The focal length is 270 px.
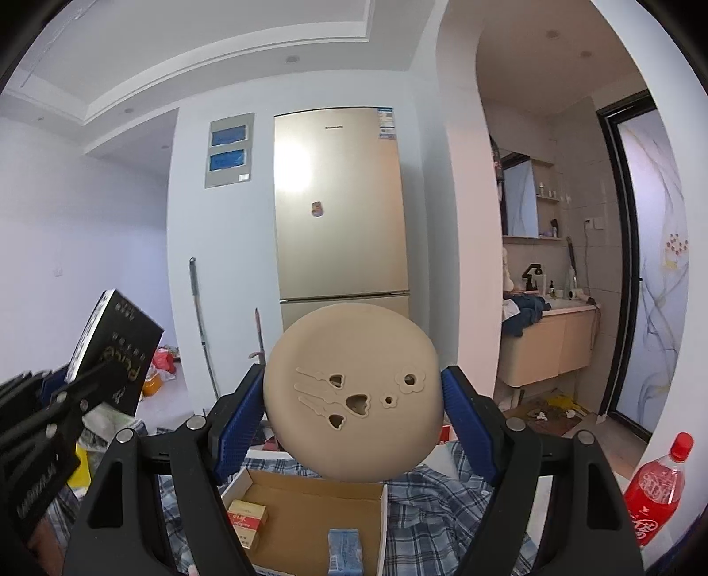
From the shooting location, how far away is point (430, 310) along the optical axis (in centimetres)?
161.0

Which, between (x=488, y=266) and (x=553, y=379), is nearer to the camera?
(x=488, y=266)

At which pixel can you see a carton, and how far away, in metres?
(248, 519), 0.272 metres

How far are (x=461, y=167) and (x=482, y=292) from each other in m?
0.594

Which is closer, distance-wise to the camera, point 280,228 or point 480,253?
point 280,228

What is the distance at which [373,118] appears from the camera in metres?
0.986

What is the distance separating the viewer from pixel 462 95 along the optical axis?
1032 millimetres

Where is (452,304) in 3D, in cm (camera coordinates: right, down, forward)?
(48.4, 4.3, 127.3)

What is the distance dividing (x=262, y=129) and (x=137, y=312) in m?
1.762

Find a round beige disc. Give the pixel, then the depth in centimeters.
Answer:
(353, 398), 10.2 centimeters

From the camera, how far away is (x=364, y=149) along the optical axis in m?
1.006

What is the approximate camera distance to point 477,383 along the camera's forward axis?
123.6 centimetres

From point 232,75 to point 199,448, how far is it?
6.989ft

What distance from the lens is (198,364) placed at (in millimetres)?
1628

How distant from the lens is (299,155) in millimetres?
1001

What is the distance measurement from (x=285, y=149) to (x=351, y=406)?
1142 millimetres

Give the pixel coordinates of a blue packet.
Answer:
(345,552)

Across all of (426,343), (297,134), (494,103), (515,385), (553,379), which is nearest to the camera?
(426,343)

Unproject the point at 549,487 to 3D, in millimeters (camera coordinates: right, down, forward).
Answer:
(336, 327, 283)

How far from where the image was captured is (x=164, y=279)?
287.7 cm
